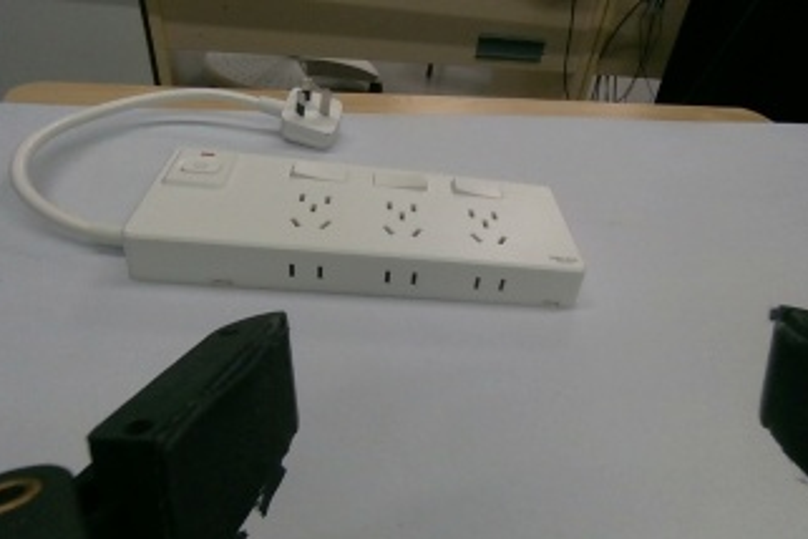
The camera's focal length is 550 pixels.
[request] What is the longest measurement of the power strip at (250,220)?
[reply] That's around 212 mm.
[request] From the camera, how far is the power strip at (250,220)?
[reply] 256 mm, roughly.
